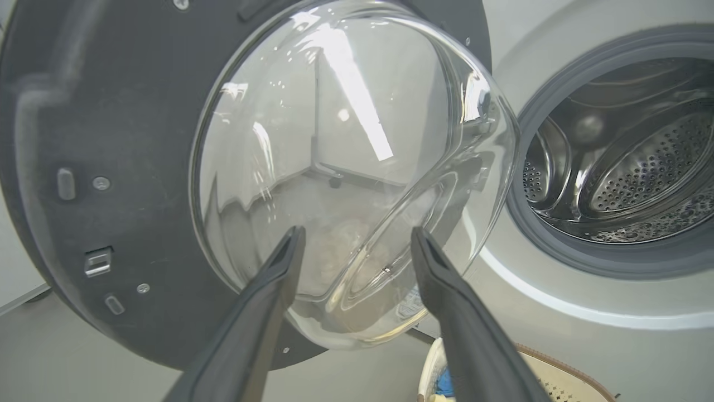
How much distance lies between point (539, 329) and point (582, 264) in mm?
146

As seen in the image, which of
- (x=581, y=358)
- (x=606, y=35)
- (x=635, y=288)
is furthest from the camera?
(x=581, y=358)

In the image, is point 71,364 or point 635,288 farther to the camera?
point 71,364

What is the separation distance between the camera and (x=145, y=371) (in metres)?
0.498

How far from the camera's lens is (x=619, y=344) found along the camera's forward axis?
16.30 inches

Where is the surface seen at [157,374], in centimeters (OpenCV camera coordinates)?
(-37.0, 33.2, 49.6)

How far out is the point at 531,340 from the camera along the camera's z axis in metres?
0.489

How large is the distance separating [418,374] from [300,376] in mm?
232

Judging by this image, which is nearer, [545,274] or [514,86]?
[514,86]

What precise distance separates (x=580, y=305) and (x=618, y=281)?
0.225 ft

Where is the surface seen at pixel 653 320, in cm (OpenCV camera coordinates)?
(44.0, 18.3, 37.7)

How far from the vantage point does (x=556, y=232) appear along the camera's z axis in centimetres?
41.3

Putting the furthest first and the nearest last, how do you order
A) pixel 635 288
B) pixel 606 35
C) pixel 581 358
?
pixel 581 358, pixel 635 288, pixel 606 35

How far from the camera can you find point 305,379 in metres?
0.519

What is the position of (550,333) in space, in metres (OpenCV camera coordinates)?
(0.343, 0.240, 0.468)

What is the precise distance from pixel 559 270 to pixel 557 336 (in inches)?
5.01

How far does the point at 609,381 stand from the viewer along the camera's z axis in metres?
0.446

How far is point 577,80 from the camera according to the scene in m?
0.325

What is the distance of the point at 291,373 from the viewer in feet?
1.731

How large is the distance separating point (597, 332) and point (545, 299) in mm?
92

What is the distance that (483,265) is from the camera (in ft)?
1.579

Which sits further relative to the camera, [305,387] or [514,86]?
[305,387]

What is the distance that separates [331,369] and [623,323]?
0.502 metres
